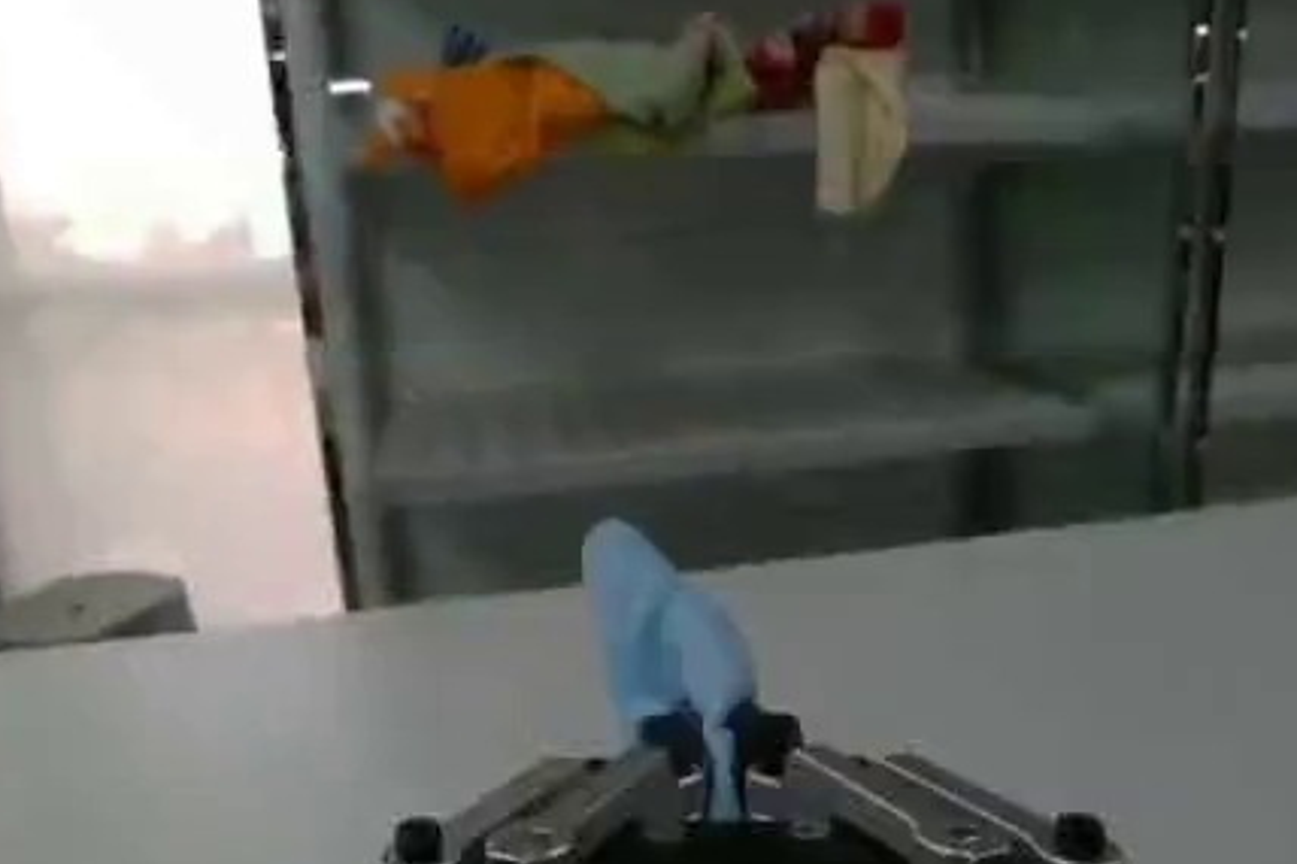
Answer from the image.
Find the true width of the cloth near x=859, y=77. Use a full sentence.
To grasp the cloth near x=859, y=77, the gripper must open about 9.7 centimetres.
Length of the cloth near x=859, y=77? Use a full sentence.
Tip to tip, the cloth near x=859, y=77 measures about 17.1 centimetres.
If I'm looking through this camera, how far away is the cloth near x=859, y=77? Use a full sentence.
The z-distance from the camera to the cloth near x=859, y=77 is 109.2 centimetres.
